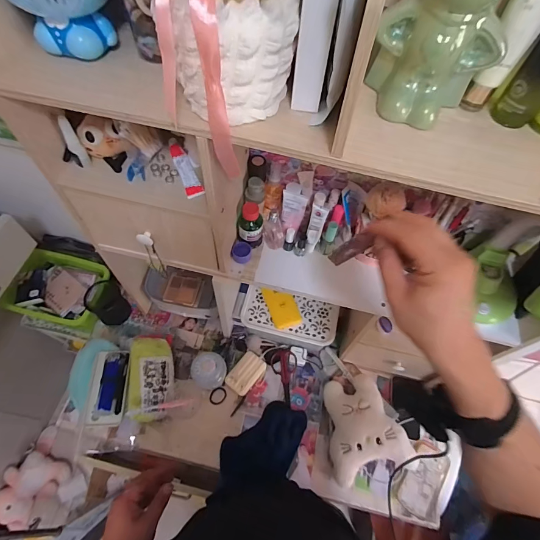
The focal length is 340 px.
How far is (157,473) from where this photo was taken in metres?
0.522

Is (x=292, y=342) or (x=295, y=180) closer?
(x=295, y=180)

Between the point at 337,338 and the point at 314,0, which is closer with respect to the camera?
the point at 314,0

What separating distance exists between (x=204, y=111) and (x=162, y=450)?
27.42 inches

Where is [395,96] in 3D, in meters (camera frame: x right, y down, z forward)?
(0.138, -0.190, 0.377)

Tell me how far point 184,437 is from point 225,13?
76.4cm

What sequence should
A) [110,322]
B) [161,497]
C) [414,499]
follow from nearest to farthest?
[161,497] < [414,499] < [110,322]

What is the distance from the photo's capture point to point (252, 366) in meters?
0.817

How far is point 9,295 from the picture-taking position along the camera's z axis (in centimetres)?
85.8

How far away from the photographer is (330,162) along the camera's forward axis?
35.9cm

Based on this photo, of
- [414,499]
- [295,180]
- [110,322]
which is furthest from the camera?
[110,322]

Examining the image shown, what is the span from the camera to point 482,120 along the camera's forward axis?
400 mm

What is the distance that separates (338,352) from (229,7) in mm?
731

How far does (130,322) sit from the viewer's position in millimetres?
871

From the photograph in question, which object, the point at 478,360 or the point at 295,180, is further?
the point at 295,180

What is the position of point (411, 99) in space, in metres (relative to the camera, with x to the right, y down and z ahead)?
(0.154, -0.185, 0.373)

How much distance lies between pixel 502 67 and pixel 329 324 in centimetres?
56.8

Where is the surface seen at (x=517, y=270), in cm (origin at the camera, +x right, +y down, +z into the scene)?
(44.2, 0.1, 61.4)

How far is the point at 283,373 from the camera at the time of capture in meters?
0.815

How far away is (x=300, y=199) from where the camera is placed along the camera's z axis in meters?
0.574

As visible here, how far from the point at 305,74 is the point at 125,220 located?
1.139 ft

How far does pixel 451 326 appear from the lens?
302 mm

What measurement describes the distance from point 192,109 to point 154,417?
0.615 m
